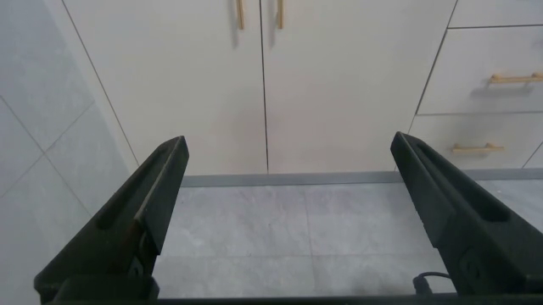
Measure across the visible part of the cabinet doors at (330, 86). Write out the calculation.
Real size ≈ 39.7 cm
Opposite edges: (265, 86), (425, 86)
Apparent size = 425 - 265 = 160 px
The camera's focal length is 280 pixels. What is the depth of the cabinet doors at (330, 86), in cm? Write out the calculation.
Depth = focal length * real size / apparent size = 280 * 39.7 / 160 = 69.5 cm
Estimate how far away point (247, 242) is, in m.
0.817
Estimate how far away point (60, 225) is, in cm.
57.2
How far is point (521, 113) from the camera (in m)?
0.738
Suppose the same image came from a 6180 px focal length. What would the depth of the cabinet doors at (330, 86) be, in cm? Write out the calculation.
Depth = focal length * real size / apparent size = 6180 * 39.7 / 160 = 1533.4 cm
